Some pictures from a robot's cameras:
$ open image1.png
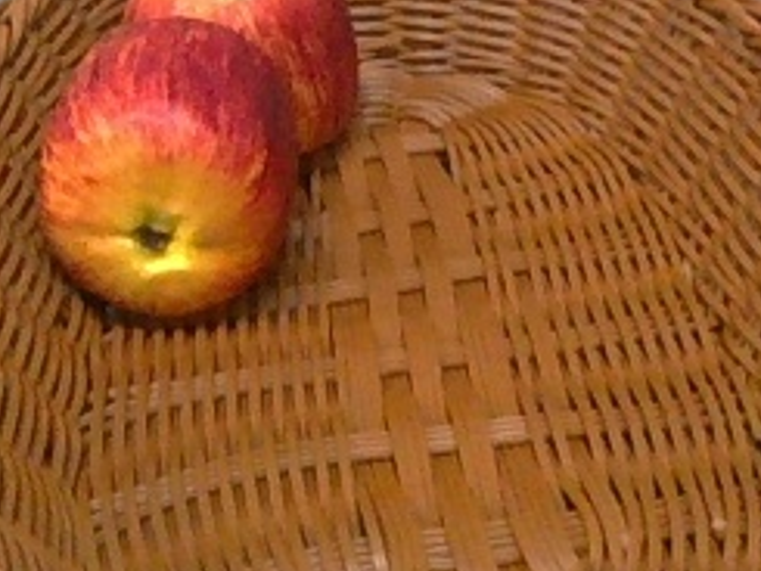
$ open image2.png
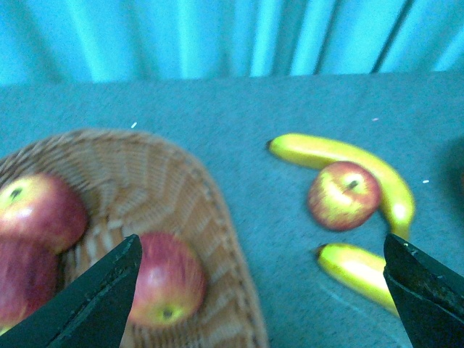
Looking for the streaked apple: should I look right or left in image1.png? left
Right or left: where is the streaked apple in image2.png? right
